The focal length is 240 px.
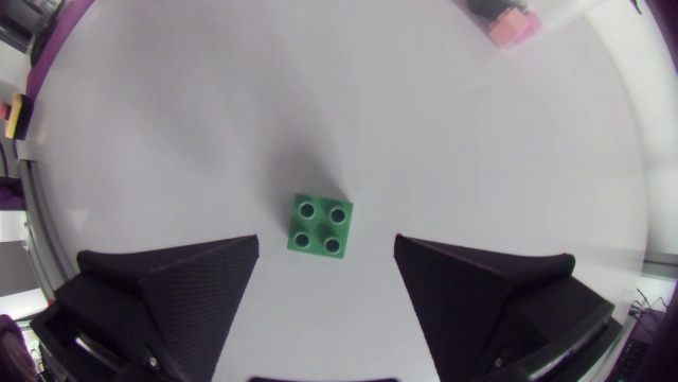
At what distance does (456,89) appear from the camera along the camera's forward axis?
5.98 inches

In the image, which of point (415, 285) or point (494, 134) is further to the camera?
point (494, 134)

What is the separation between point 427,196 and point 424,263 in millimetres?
76

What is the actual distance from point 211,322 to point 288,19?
193 mm

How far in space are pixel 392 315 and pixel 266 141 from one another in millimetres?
142

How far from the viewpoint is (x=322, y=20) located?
0.507ft

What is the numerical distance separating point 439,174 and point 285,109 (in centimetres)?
10.8

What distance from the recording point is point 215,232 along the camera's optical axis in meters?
0.143

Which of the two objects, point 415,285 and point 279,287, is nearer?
point 415,285

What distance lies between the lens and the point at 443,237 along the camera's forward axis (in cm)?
14.4

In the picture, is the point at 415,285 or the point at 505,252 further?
the point at 505,252

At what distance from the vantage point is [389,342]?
0.138 m

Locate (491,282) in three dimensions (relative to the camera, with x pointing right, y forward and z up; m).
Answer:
(0.038, 0.044, -0.025)

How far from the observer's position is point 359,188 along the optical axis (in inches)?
5.74

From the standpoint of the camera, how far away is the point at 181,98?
0.149m

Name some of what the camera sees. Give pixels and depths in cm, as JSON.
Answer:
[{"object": "green duplo brick", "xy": [320, 225], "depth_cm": 12.4}]

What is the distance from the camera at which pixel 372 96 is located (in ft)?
0.493

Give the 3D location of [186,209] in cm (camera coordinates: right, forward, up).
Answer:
(-9.7, 14.4, -2.1)
